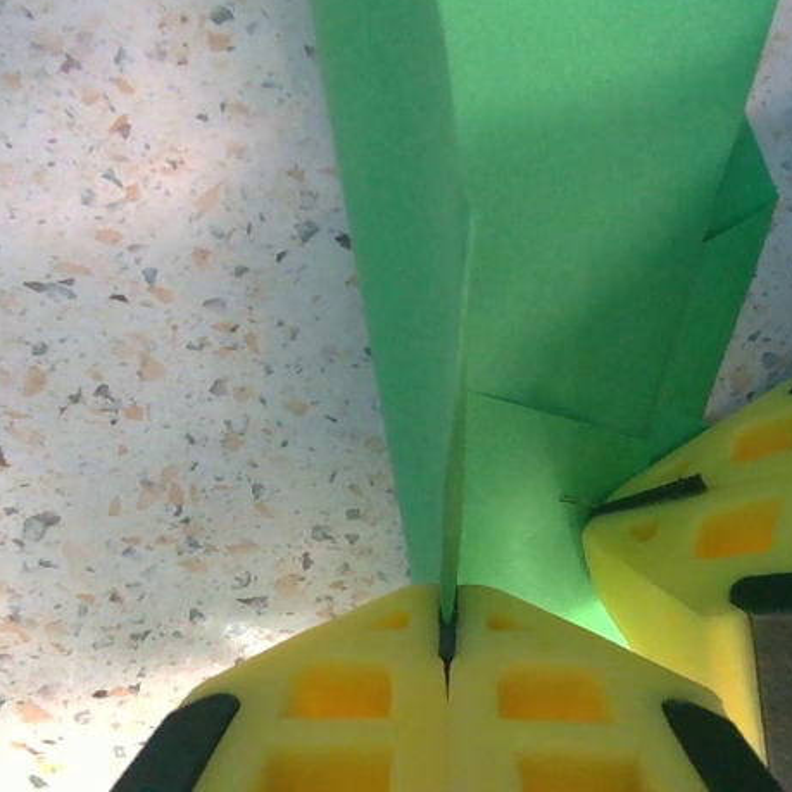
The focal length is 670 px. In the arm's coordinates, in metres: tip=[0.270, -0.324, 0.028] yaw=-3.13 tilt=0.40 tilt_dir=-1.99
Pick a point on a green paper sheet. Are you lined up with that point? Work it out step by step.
Green paper sheet: pixel (561, 192)
Where the gripper would land: (435, 584)
Gap right in the image ≈ 0.020 m
Gap up in the image ≈ 0.060 m
Image right, in the arm's axes = (cos(yaw), sin(yaw)) = (cos(-3.13), sin(-3.13)) = (-1.000, -0.012)
Image up, in the arm's axes = (-sin(yaw), cos(yaw)) = (0.012, -1.000)
Move = gap right × image right + gap up × image up = 0.020 × (-1.000, -0.012) + 0.060 × (0.012, -1.000) = (-0.019, -0.060) m
Target = tip + move = (0.270, -0.324) + (-0.019, -0.060) = (0.251, -0.384) m
Length of the move = √((-0.019)² + (-0.060)²) = 0.063 m
Lined up (within 0.02 m)? 0.063 ≥ 0.02, so no
